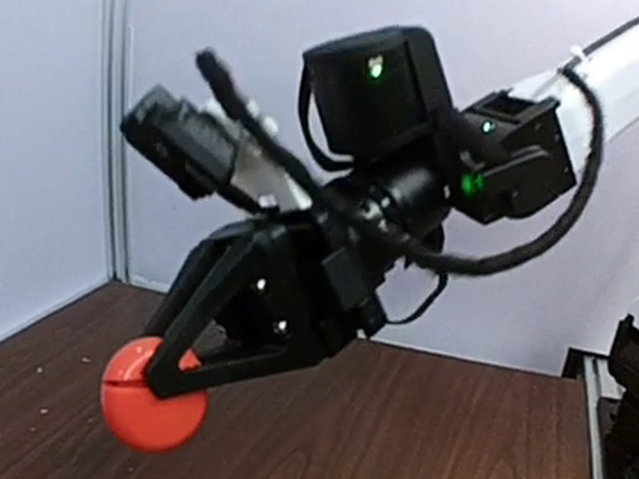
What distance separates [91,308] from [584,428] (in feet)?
2.154

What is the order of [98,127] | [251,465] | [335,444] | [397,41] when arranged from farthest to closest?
[98,127], [335,444], [251,465], [397,41]

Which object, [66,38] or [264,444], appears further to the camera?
[66,38]

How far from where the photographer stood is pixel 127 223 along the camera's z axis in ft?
3.073

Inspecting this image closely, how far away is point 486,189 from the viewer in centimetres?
31.4

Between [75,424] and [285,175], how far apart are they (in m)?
0.415

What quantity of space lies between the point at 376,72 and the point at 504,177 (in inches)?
3.55

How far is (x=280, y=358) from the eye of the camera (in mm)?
270

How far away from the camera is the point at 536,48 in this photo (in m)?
0.666

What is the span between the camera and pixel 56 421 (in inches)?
21.61

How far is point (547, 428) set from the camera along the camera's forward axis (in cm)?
59.2

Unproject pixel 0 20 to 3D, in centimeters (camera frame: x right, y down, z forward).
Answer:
(-39.7, -27.5, 64.2)

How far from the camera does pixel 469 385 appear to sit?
672mm

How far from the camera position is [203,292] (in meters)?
0.259

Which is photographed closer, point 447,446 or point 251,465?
point 251,465

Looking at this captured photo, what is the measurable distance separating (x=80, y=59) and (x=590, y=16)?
69.0 cm

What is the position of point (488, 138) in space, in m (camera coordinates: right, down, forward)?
(0.095, -0.057, 0.325)

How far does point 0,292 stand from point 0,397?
0.190 m

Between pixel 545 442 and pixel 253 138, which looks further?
pixel 545 442

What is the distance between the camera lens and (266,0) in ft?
2.519

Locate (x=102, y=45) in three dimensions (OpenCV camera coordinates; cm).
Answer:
(-33.0, -29.7, 84.1)

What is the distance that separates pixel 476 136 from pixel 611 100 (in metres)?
0.112

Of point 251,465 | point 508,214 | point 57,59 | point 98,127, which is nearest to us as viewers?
point 508,214
